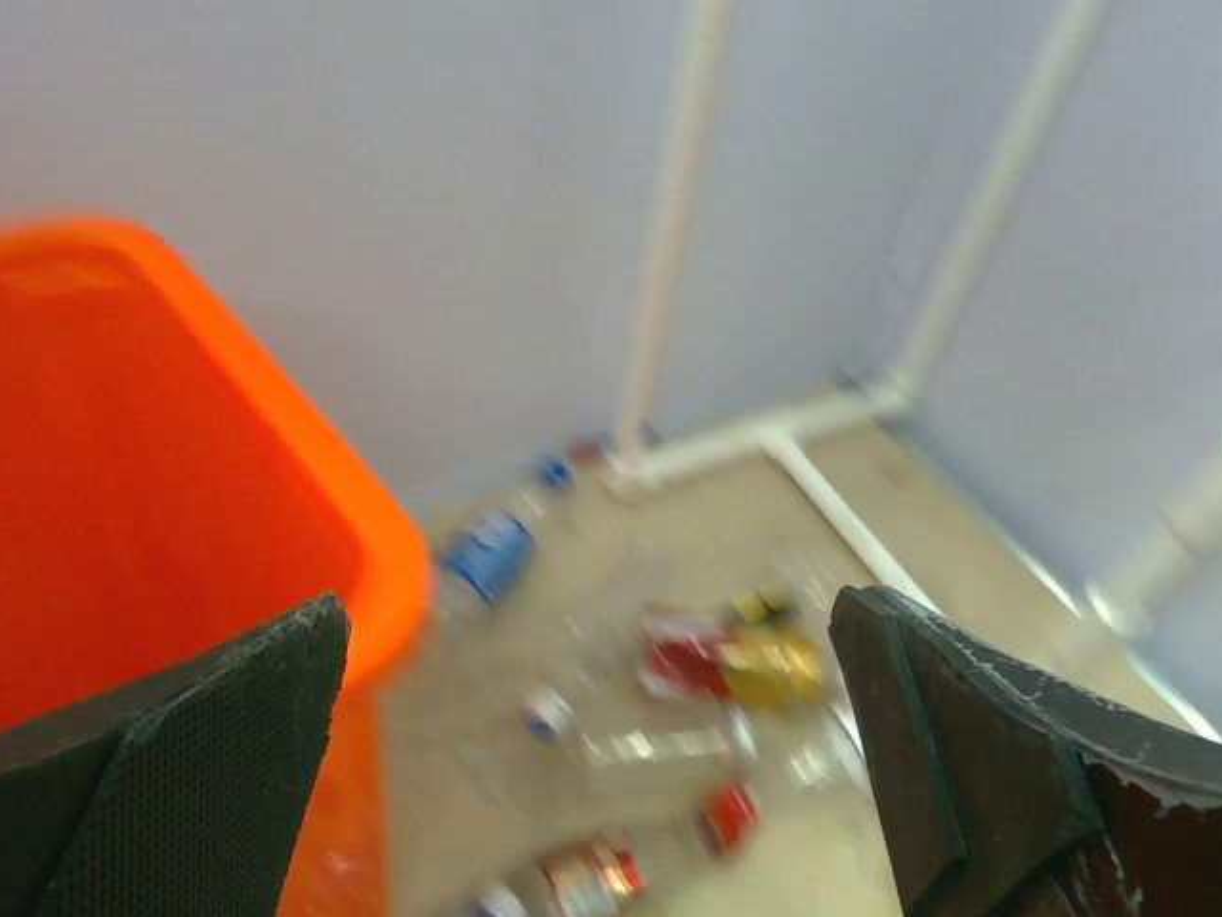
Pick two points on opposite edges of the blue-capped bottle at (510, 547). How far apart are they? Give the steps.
Real size ≈ 5.9 cm
Endpoints: (479, 516), (527, 565)
Size in pixels = √((527 − 479)² + (565 − 516)²) = 69 px
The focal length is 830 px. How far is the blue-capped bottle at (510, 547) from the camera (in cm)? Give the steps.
Distance = focal length × real size / size in pixels = 830 × 5.9 / 69 = 71.0 cm
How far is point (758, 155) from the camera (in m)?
0.738
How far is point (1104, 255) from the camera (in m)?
0.745
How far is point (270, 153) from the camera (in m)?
0.524
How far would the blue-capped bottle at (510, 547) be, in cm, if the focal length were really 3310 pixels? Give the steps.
Distance = focal length × real size / size in pixels = 3310 × 5.9 / 69 = 283.0 cm
